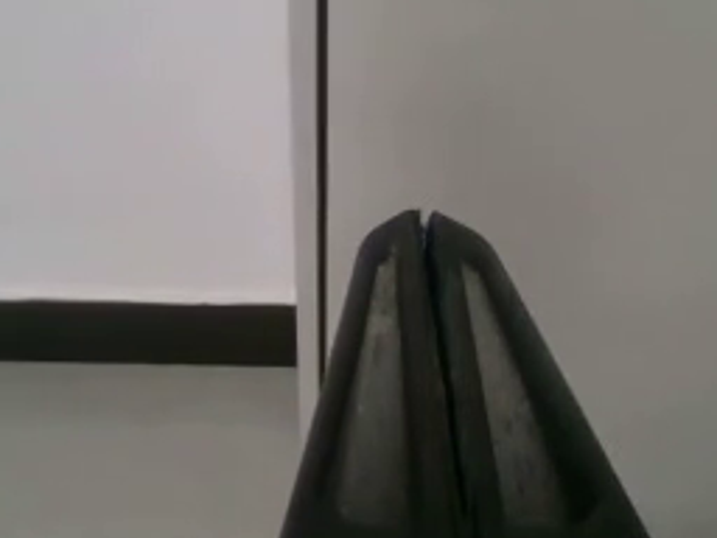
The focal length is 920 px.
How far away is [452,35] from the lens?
27.3 centimetres

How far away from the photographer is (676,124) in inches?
11.80

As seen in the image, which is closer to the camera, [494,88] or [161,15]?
[494,88]

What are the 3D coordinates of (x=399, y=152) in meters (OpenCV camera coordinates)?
(0.013, -0.038, 0.300)

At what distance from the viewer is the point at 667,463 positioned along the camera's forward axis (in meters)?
0.427

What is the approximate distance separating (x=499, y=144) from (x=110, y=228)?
1.331ft

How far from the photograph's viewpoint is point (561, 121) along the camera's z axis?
0.972ft

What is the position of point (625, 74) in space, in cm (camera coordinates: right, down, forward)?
(8.2, -6.0, 28.5)

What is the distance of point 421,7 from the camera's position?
26.6 centimetres

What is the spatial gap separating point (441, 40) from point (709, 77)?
86 mm

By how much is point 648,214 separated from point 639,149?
1.15 inches

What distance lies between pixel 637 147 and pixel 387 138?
0.082 meters

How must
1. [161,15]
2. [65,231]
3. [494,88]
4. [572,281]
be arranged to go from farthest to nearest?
[65,231] > [161,15] > [572,281] > [494,88]

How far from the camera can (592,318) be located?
1.176ft

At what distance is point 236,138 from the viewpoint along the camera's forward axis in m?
0.595

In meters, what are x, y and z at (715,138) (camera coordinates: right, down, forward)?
(0.117, -0.043, 0.304)

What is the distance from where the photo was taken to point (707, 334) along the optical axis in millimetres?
369

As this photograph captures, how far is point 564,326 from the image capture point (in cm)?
36.0

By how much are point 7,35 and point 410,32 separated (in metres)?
0.361

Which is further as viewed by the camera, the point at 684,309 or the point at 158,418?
the point at 158,418

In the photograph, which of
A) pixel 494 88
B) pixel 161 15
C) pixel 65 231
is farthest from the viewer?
pixel 65 231

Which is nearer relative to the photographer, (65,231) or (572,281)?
(572,281)
